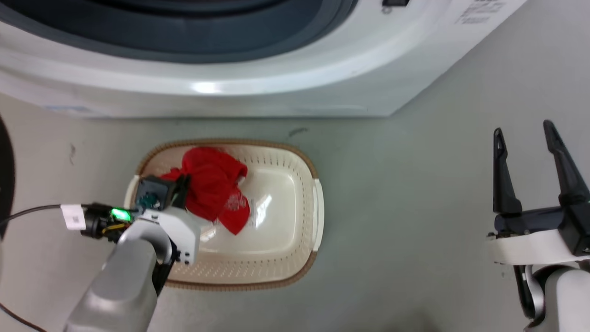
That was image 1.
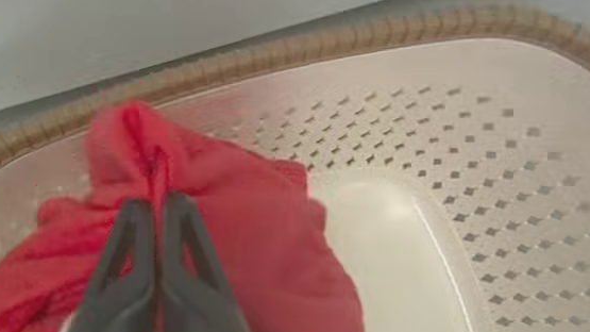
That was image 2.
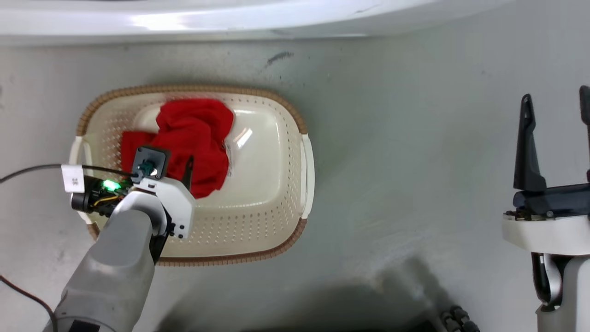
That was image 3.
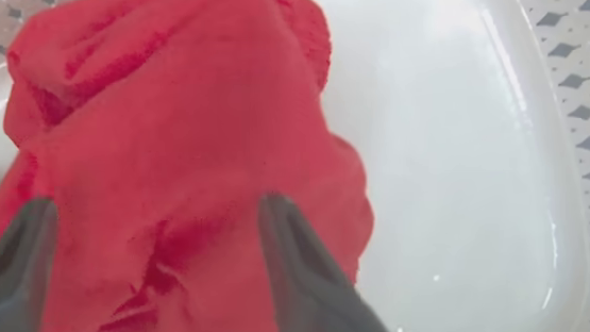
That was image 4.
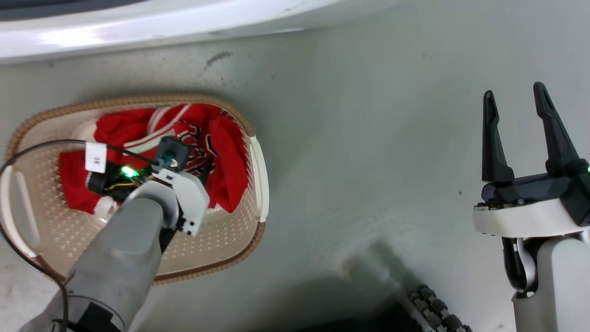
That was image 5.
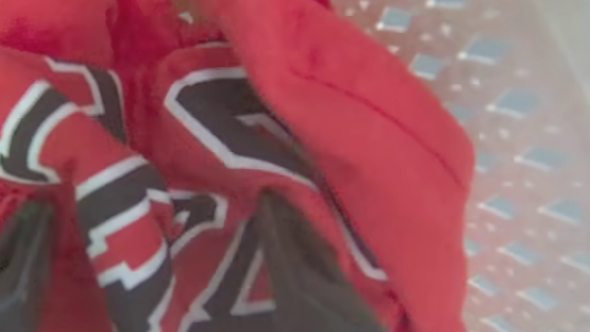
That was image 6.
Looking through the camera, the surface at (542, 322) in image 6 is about 159 millimeters away.
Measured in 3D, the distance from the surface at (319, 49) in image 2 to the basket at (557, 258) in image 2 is 175 millimeters.
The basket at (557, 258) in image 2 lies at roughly 308 millimeters from the camera.
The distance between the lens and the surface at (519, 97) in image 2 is 275 millimeters.
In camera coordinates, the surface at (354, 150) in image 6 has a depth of 106 millimeters.
